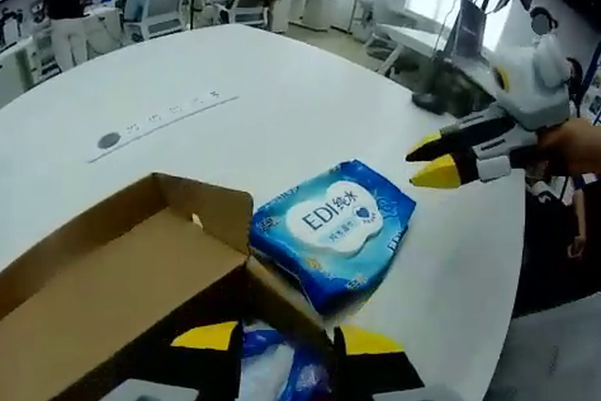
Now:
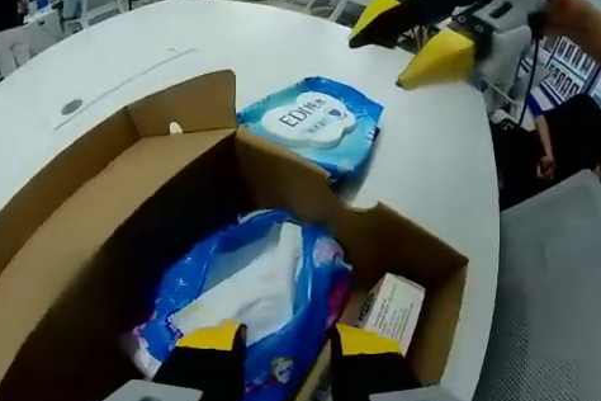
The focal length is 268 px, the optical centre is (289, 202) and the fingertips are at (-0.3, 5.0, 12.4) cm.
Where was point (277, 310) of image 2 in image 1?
out of view
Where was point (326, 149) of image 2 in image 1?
[344, 258]
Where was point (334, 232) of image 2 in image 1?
[323, 359]
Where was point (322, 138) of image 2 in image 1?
[342, 248]
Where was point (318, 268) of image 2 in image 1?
[300, 391]
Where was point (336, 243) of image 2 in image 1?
[324, 369]
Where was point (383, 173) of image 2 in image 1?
[395, 289]
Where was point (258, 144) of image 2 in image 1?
[264, 279]
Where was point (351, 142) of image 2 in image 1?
[372, 251]
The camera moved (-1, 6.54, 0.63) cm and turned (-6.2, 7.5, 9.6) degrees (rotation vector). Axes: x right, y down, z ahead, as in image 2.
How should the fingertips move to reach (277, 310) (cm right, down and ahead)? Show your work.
Match in image 1: out of view, so can't triangulate
Depth ≈ 12.2 cm
Right of the camera ≈ -0.5 cm
Down from the camera ≈ 5.2 cm
Offset = (right, down, depth) - fingertips = (-0.5, 5.2, 12.2) - (-0.3, 5.0, 12.4) = (-0.2, 0.2, -0.2) cm
Between the fingers? yes
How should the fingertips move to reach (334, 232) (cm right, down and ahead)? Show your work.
Match in image 1: (323, 359)
Lens distortion: too large to triangulate
Depth ≈ 15.8 cm
Right of the camera = (x - centre x) × depth / focal length = (334 - 289) × 15.8 / 268 = 2.7 cm
Down from the camera = (y - centre y) × depth / focal length = (232 - 202) × 15.8 / 268 = 1.8 cm
Offset = (right, down, depth) - fingertips = (2.7, 1.8, 15.8) - (-0.3, 5.0, 12.4) = (3.0, -3.2, 3.4) cm
Between the fingers? no
